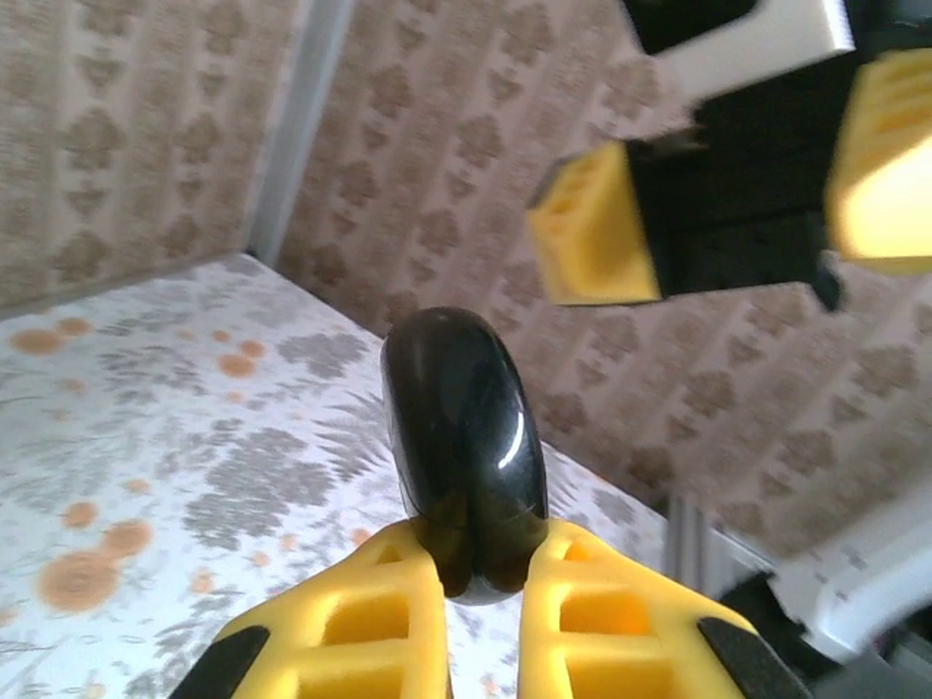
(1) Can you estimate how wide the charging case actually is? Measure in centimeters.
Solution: 2.1 centimeters
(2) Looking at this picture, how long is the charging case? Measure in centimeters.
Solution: 4.5 centimeters
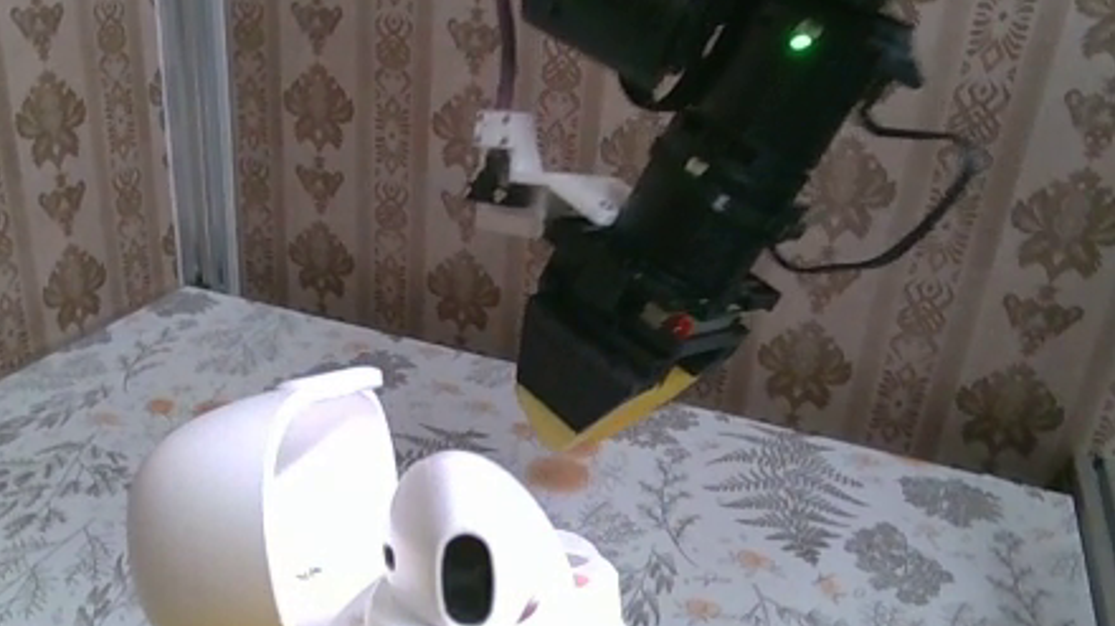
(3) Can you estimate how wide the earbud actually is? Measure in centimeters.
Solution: 1.2 centimeters
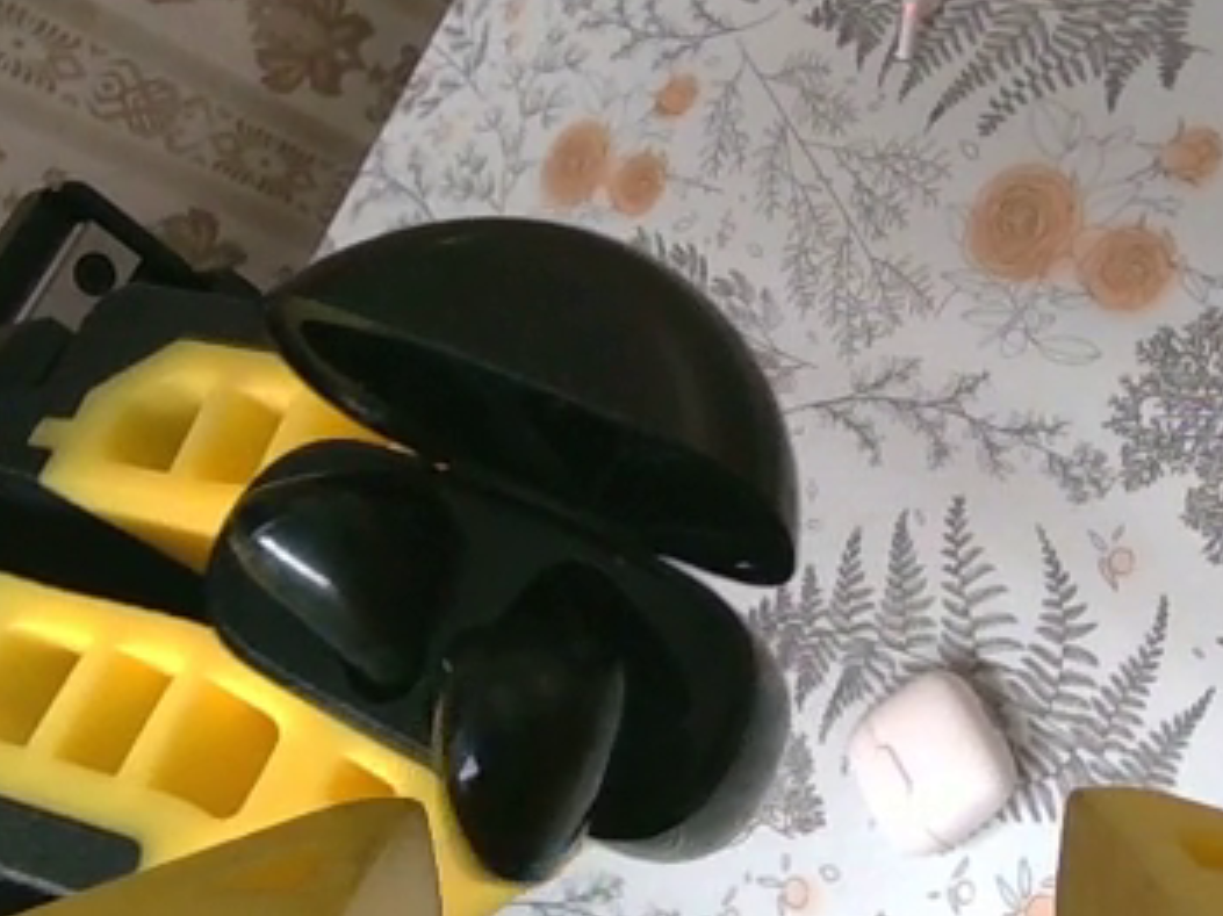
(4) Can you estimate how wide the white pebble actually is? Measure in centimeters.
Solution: 4.7 centimeters
